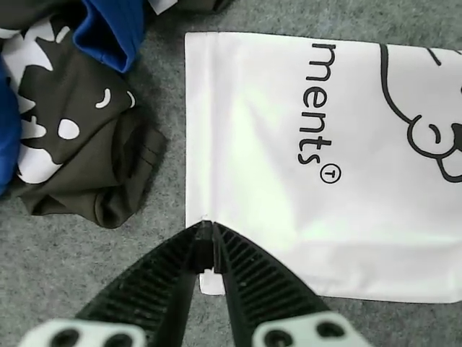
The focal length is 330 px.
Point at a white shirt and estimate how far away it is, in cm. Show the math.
Pixel: (273, 181)
Endpoints: (323, 40), (323, 295)
Size in the image = 295 − 40 = 255 px
Real size ≈ 14.3 cm
Distance = focal length × real size / size in the image = 330 × 14.3 / 255 = 18.5 cm
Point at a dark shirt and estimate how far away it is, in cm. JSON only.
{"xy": [86, 165], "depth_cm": 16.9}
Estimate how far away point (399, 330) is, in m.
0.21
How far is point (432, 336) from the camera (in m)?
0.21
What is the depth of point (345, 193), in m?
0.18
